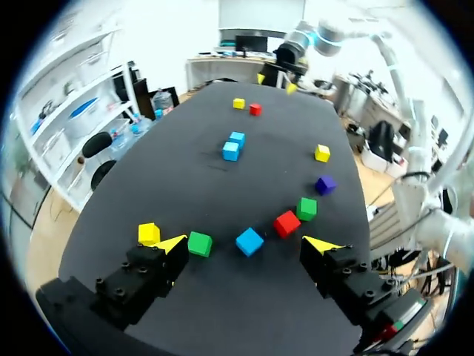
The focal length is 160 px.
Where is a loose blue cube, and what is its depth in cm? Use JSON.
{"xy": [249, 242], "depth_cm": 21.6}
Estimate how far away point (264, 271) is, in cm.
21.2
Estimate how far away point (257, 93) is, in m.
0.659
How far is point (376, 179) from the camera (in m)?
1.384
